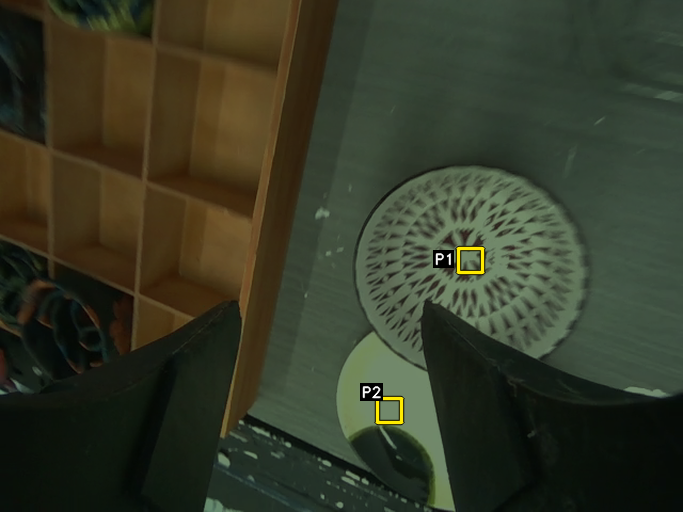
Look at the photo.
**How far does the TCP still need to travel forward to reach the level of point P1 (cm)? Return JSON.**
{"value_cm": 7.9}

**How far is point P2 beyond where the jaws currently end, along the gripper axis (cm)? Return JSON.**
{"value_cm": 3.2}

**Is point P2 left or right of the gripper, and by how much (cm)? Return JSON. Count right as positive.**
{"right_cm": 4.2}

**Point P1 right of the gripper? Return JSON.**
{"value": true}

